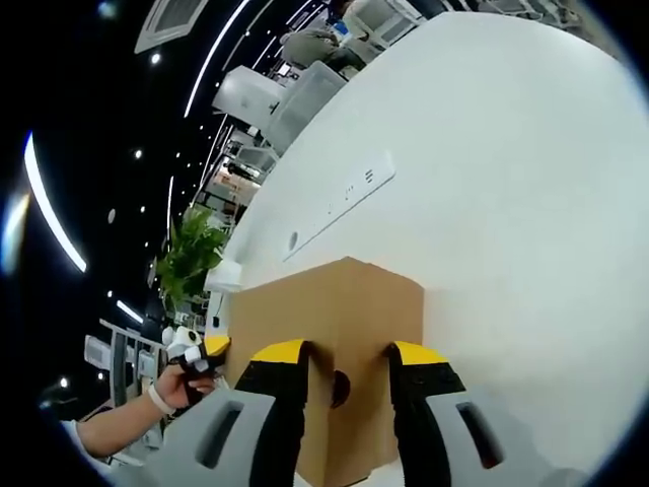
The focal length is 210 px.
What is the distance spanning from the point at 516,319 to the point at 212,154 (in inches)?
253.38

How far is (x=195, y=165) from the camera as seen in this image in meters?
4.617

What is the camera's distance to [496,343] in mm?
109

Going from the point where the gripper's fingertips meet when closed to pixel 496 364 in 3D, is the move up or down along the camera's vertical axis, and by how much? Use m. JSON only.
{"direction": "down", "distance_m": 0.028}

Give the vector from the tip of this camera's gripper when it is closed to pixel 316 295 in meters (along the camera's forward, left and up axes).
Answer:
(-0.001, 0.025, 0.026)

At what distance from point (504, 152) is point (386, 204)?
0.153 meters

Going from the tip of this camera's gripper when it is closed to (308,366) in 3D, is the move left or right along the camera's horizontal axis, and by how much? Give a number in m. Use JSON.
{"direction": "left", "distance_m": 0.029}

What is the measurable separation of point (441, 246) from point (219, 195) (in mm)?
6358

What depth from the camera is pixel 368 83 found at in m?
0.456

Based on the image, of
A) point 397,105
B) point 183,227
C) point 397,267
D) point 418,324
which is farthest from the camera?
point 183,227

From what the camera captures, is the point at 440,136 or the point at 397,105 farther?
the point at 397,105

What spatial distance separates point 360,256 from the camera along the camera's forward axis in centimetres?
26.0

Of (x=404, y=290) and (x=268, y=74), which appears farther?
(x=268, y=74)

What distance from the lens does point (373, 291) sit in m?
0.124

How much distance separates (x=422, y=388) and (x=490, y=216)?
5.80 inches

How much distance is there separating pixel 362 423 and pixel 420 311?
0.099m

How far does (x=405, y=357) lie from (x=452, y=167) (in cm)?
19.0

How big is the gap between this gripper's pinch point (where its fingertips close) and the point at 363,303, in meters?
0.026

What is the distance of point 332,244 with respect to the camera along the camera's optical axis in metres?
0.319

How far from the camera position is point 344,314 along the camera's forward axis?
108 millimetres

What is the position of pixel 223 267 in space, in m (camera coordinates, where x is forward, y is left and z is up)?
(0.694, 0.419, -0.076)

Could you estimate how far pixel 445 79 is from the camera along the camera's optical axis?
0.228 m

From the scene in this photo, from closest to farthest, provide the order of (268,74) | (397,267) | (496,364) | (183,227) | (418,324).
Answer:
(496,364)
(418,324)
(397,267)
(183,227)
(268,74)

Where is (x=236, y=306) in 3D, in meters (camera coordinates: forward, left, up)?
(0.261, 0.140, -0.083)

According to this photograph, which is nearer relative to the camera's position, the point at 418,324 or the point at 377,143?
the point at 418,324

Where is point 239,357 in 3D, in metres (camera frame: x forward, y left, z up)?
(0.216, 0.121, -0.136)

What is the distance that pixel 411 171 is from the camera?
0.778 feet
